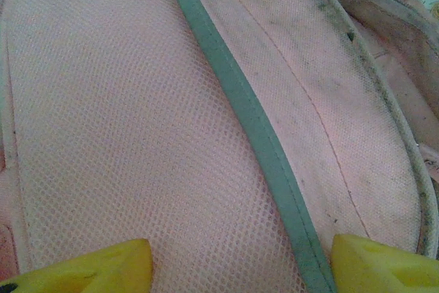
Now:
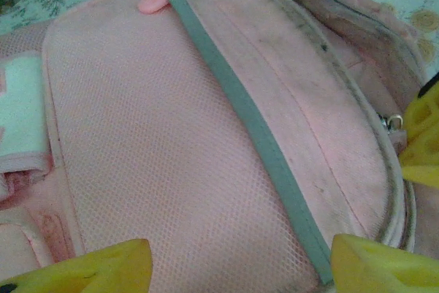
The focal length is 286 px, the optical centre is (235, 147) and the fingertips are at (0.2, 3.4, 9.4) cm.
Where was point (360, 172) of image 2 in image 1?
[387, 199]
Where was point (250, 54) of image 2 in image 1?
[257, 39]
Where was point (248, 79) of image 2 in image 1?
[254, 72]
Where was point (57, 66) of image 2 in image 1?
[18, 39]
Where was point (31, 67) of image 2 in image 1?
out of view
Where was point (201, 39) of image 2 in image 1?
[198, 17]
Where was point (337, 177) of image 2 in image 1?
[357, 204]
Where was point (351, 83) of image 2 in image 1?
[382, 84]
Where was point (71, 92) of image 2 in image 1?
[33, 72]
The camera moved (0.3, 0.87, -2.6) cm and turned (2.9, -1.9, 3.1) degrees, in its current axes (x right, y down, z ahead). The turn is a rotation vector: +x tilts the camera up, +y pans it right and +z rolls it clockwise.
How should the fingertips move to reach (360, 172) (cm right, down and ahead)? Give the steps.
Same point in image 1: (387, 199)
Lens distortion: small
With the camera's turn undone = (387, 199) rotated by (-2.9, 1.9, -3.1) degrees = (404, 206)
Parallax in x = 404 - 360 = 44 px
Pixels from centre = 404 - 235 = 169 px
Depth = (focal length × move right - pixels from centre × move ahead) / parallax = (286 × 0.3 - 169 × (-2.6)) / 44 = (85.8 - (-439.4)) / 44 = 525.2 / 44 = 11.9 cm
Right of the camera = (x - centre x) × depth / focal length = (360 - 235) × 11.9 / 286 = 5.2 cm
Down from the camera = (y - centre y) × depth / focal length = (172 - 147) × 11.9 / 286 = 1.0 cm
Offset = (right, down, depth) - fingertips = (5.2, 1.0, 11.9) - (0.2, 3.4, 9.4) = (5.0, -2.4, 2.5) cm
Between the fingers? no
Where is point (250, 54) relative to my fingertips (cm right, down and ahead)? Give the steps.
Same point in image 1: (257, 39)
Lens distortion: small
With the camera's turn undone = (257, 39) rotated by (-2.9, 1.9, -3.1) degrees = (261, 54)
Parallax in x = 261 - 250 = 11 px
Pixels from centre = 261 - 235 = 26 px
Depth = (focal length × move right - pixels from centre × move ahead) / parallax = (286 × 0.3 - 26 × (-2.6)) / 11 = (85.8 - (-67.6)) / 11 = 153.4 / 11 = 13.9 cm
Right of the camera = (x - centre x) × depth / focal length = (250 - 235) × 13.9 / 286 = 0.7 cm
Down from the camera = (y - centre y) × depth / focal length = (54 - 147) × 13.9 / 286 = -4.5 cm
Offset = (right, down, depth) - fingertips = (0.7, -4.5, 13.9) - (0.2, 3.4, 9.4) = (0.5, -7.9, 4.5) cm
Between the fingers? no
